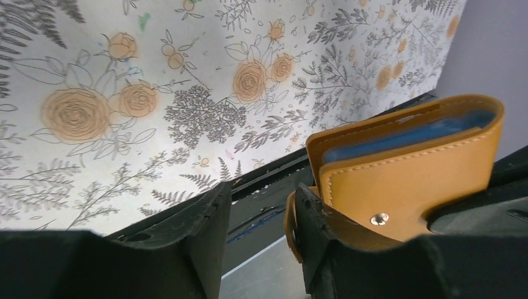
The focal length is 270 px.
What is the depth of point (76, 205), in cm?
21.1
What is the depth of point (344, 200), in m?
0.120
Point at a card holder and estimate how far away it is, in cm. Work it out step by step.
Pixel: (385, 186)
Endpoints: (321, 198), (496, 150)
Size in the image = sqrt((496 - 321)^2 + (198 - 150)^2) = 181 px
Real size: about 7.4 cm
Depth = focal length * real size / size in the image = 270 * 7.4 / 181 = 11.0 cm
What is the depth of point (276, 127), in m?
0.316
